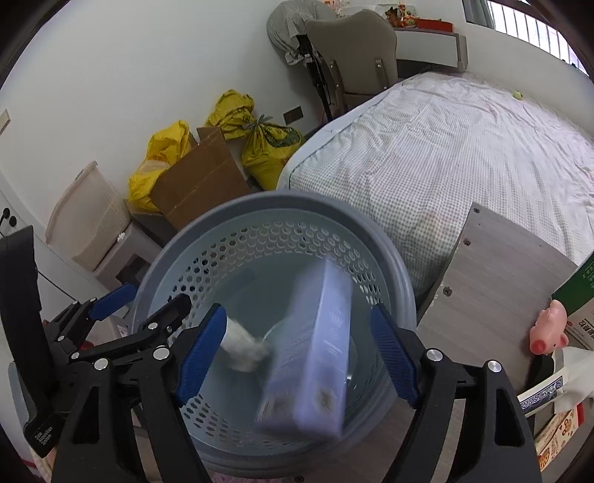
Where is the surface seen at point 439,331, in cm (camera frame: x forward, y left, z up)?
(14.0, -10.5, -5.8)

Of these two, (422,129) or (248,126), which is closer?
(422,129)

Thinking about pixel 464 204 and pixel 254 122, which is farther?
pixel 254 122

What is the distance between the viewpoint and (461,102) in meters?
0.51

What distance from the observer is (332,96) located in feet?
3.78

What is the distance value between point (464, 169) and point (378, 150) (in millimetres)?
186

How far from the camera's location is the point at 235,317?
0.34 metres

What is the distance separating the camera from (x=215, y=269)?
11.27 inches

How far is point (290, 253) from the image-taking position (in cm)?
29.7

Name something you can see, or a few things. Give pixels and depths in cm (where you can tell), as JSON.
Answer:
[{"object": "white tissue", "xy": [575, 367]}, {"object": "green box", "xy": [579, 282]}, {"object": "pink pig toy", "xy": [549, 330]}, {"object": "bed", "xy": [445, 148], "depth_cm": 38.5}, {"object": "worktop", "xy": [498, 268]}, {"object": "pale purple carton", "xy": [316, 356]}]

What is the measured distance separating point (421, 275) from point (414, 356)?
30.0 cm

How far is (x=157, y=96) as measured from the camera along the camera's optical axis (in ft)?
2.42

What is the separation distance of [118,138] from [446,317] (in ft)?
4.05

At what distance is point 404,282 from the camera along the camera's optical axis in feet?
0.48

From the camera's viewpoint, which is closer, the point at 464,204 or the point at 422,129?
the point at 464,204

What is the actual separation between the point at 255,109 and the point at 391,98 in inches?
33.88

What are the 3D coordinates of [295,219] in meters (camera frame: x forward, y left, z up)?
(0.250, 0.003, 0.038)

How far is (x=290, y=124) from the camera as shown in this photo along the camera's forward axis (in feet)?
4.54
